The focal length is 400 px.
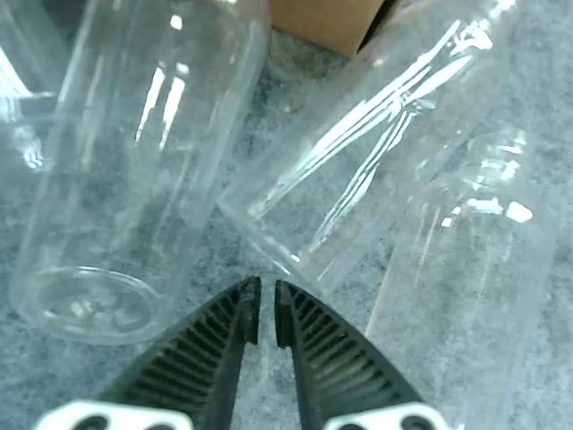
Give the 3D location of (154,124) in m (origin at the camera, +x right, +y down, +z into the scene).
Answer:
(-0.047, -0.030, 0.134)

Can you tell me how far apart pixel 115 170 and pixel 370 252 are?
0.088 meters

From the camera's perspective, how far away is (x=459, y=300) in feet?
0.458

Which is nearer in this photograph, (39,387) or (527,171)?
(39,387)

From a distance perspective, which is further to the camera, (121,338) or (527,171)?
(527,171)

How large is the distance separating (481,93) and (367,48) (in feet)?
0.147

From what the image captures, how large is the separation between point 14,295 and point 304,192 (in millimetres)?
96

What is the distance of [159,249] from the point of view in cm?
13.0

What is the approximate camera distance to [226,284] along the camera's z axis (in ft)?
0.431

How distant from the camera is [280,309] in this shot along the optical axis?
0.108m

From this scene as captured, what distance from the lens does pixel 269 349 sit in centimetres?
13.0

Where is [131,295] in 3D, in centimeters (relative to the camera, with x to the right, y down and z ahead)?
(-5.2, 2.5, 12.8)

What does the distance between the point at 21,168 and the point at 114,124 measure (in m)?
0.032

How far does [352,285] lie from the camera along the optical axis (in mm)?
136

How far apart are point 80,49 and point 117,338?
0.095 metres

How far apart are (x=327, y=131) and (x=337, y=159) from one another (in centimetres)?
1.1

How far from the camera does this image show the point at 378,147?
0.141 m

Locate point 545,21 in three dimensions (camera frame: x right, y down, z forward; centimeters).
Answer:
(9.5, -7.4, 15.4)

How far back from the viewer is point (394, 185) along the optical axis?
141mm

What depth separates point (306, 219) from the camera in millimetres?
136
